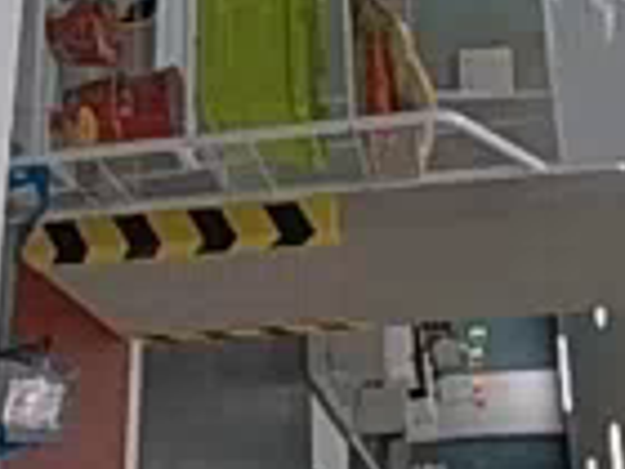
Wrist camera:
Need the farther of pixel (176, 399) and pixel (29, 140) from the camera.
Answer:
pixel (176, 399)
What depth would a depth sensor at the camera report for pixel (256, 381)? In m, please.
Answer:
approx. 5.17 m
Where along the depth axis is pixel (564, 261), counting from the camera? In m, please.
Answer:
approx. 2.53 m
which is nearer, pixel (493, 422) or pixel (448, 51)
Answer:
pixel (448, 51)
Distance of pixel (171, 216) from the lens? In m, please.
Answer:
approx. 2.37 m
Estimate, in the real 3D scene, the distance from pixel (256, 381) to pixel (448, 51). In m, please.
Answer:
approx. 3.08 m
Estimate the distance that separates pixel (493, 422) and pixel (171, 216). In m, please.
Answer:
approx. 9.90 m
